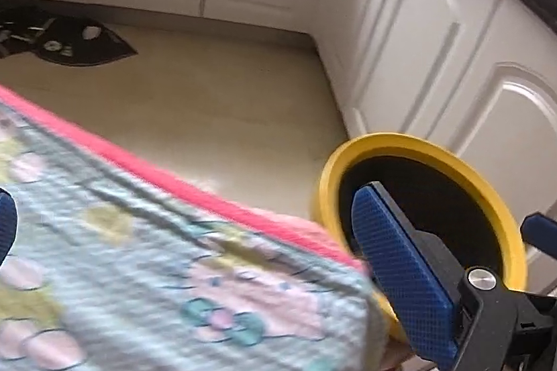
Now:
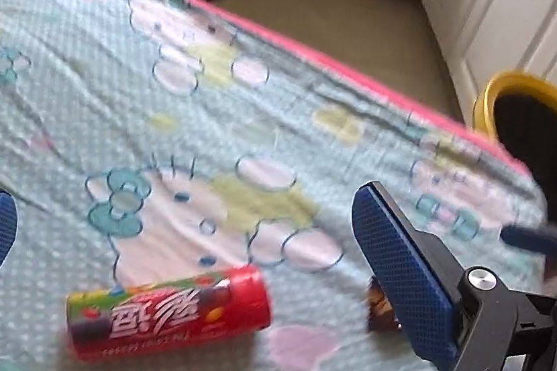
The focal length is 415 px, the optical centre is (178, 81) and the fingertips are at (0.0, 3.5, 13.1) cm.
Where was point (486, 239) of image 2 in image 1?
[273, 346]
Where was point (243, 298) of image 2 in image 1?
out of view
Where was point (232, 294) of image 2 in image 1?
out of view
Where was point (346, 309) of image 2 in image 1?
out of view
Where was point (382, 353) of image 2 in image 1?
out of view
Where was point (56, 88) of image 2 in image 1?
out of view
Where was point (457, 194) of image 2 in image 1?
[242, 296]
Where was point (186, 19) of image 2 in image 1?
out of view
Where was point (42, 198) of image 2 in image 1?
out of view
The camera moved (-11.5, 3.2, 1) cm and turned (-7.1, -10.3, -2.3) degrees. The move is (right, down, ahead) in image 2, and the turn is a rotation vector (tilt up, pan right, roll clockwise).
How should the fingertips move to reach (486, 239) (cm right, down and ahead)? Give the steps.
In image 1: (273, 346)
Lens distortion: too large to triangulate
Estimated depth: about 20.6 cm
Right of the camera: about 20.7 cm
Down from the camera: about 10.6 cm
Offset = (right, down, depth) - fingertips = (20.7, 10.6, 20.6) - (0.0, 3.5, 13.1) = (20.7, 7.1, 7.5) cm
If I closed now, would that point be between the fingertips? no
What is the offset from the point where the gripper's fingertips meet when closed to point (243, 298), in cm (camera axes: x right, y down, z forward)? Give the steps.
In image 1: out of view, so can't triangulate
Estimated depth: about 16.7 cm
Right of the camera: about 3.0 cm
Down from the camera: about 9.8 cm
Offset = (right, down, depth) - fingertips = (3.0, 9.8, 16.7) - (0.0, 3.5, 13.1) = (3.0, 6.3, 3.6) cm
If I closed now, would that point be between the fingertips? no
